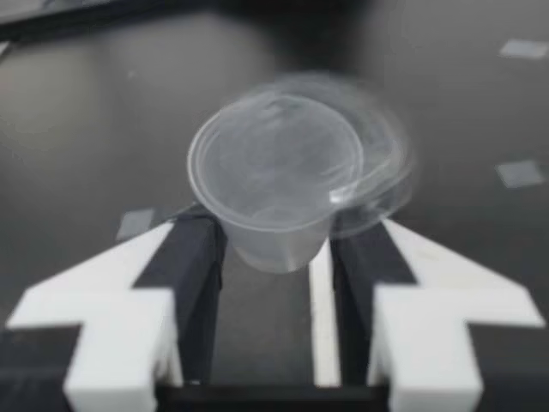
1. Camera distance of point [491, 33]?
Approx. 367 mm.
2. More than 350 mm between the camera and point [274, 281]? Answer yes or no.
No.
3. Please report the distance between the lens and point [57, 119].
Approx. 410 mm.
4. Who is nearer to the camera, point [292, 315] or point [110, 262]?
Point [110, 262].
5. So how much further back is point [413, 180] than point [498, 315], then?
Approx. 218 mm.
